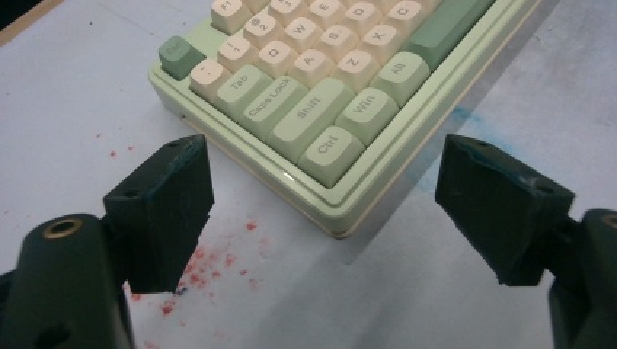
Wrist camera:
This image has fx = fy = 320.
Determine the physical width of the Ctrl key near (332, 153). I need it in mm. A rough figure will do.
22
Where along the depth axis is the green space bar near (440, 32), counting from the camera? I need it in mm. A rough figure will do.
139
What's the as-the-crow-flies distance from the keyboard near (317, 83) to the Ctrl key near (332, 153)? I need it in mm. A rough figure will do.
37
